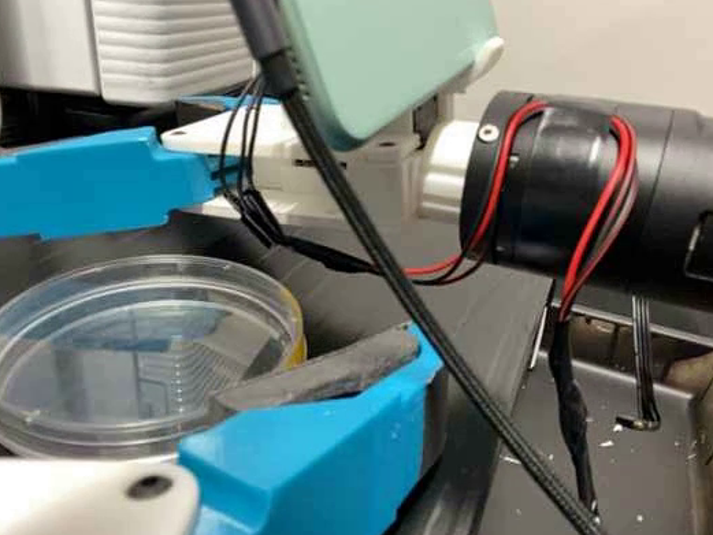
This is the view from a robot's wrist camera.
What's the camera-distance offset of point (445, 305) beyond point (615, 151)? -> 3.2 in
Need depth of point (615, 70) from the camera. -> 20.7 in
Is point (368, 159) set back farther from the camera than point (214, 308)? True or false? -> false
So is point (70, 277) further from the camera than 10 in, would you say? True or false? -> false
So how far away from us is point (650, 282) in this picture? -> 6.8 in
